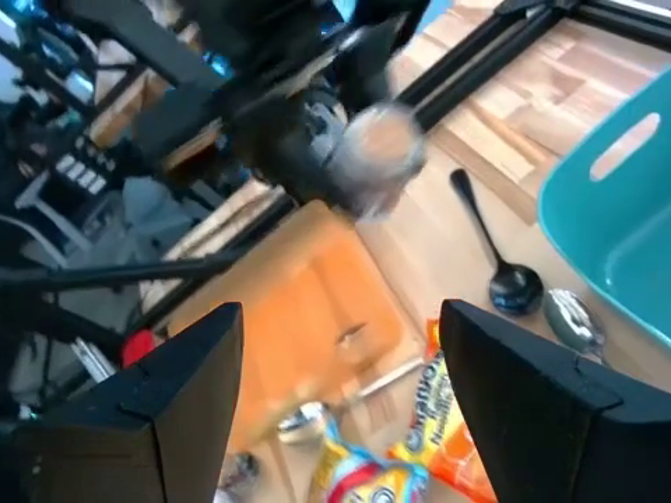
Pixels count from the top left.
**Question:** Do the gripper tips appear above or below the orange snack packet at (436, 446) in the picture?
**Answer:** Above.

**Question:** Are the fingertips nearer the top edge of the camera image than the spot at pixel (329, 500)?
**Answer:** Yes.

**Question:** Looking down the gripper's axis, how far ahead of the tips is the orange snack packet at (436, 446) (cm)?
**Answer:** 16.5 cm.

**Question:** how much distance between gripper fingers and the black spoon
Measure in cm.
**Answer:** 32.4 cm.

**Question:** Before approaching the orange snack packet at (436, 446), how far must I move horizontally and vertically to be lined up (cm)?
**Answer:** Right: 8.4 cm / down: 19.8 cm.

